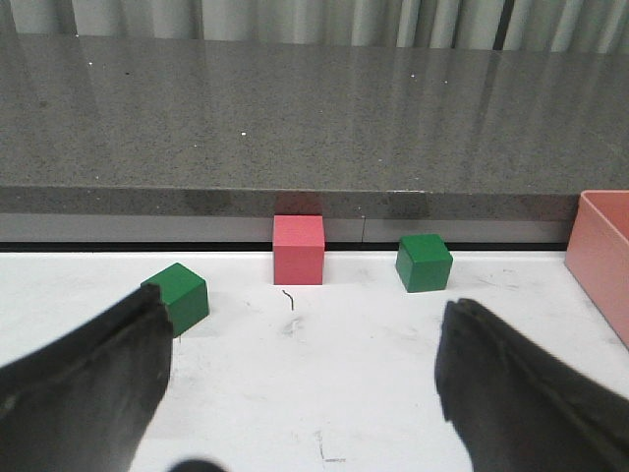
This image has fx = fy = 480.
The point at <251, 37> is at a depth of 1.114 m.
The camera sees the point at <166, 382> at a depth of 0.110 m.
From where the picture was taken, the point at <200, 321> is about 0.525 m away.
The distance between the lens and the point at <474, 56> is 1.072 m.
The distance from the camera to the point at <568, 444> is 0.071 m.
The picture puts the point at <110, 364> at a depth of 0.085 m.
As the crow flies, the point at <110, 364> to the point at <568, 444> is 0.075 m.
